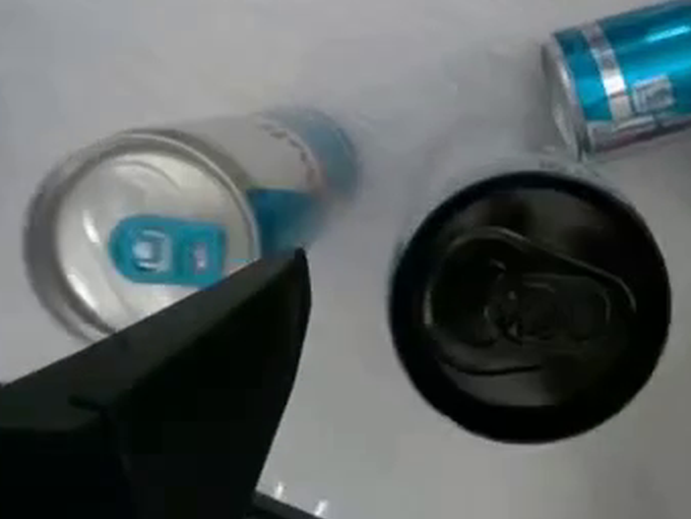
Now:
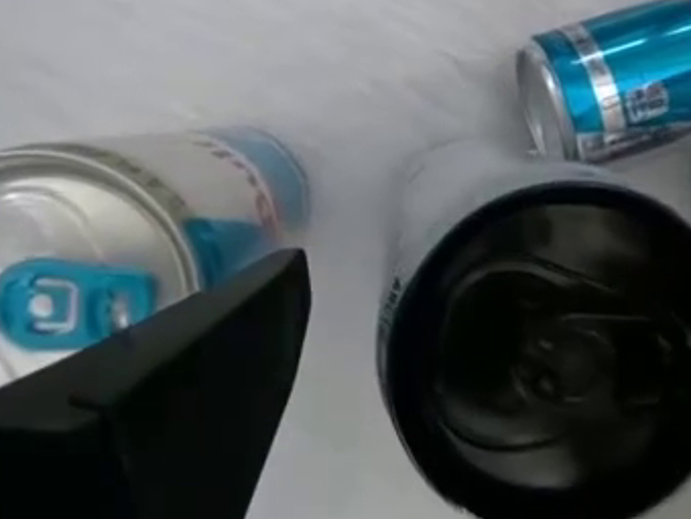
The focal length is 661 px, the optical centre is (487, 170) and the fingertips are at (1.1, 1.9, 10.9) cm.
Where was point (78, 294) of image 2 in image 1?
[168, 242]
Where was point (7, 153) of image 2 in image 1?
[118, 136]
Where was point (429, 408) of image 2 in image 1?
[425, 337]
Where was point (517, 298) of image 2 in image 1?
[491, 259]
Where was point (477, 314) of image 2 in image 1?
[459, 271]
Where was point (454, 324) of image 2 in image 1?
[441, 277]
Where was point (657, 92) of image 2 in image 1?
[662, 86]
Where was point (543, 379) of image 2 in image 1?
[511, 322]
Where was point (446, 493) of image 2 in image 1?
[433, 402]
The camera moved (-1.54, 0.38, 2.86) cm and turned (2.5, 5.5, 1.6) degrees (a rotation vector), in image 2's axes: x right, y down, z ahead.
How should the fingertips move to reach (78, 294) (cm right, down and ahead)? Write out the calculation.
In image 1: (168, 242)
Lens distortion: small
Corrected for the turn = (168, 242) rotated by (-2.5, -5.5, -1.6) degrees = (86, 286)
Disparity in x = 86 − 78 = 8 px, too small to triangulate
Depth ≈ 11.2 cm
Right of the camera = (x − centre x) × depth / focal length = (78 − 487) × 11.2 / 661 = -6.9 cm
Down from the camera = (y − centre y) × depth / focal length = (294 − 170) × 11.2 / 661 = 2.1 cm
Offset = (right, down, depth) − fingertips = (-6.9, 2.1, 11.2) − (1.1, 1.9, 10.9) = (-8.0, 0.2, 0.3) cm
Would closing now pinch that exact spot? no
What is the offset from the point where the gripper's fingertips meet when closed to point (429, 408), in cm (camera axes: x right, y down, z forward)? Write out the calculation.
In image 1: (425, 337)
Lens distortion: small
Corrected for the turn = (425, 337) rotated by (-2.5, -5.5, -1.6) degrees = (364, 373)
Disparity in x = 364 − 429 = -65 px
Pixels from centre = 364 − 487 = -123 px
Depth = (focal length × move right − pixels from centre × move ahead) / disparity = (661 × (-1.54) − (-123) × 2.86) / (-65) = (-1017.94 − (-351.78)) / (-65) = -666.16 / (-65) = 10.2 cm
Right of the camera = (x − centre x) × depth / focal length = (429 − 487) × 10.2 / 661 = -0.9 cm
Down from the camera = (y − centre y) × depth / focal length = (408 − 170) × 10.2 / 661 = 3.7 cm
Offset = (right, down, depth) − fingertips = (-0.9, 3.7, 10.2) − (1.1, 1.9, 10.9) = (-2.0, 1.8, -0.7) cm
Would closing now pinch that exact spot? maybe
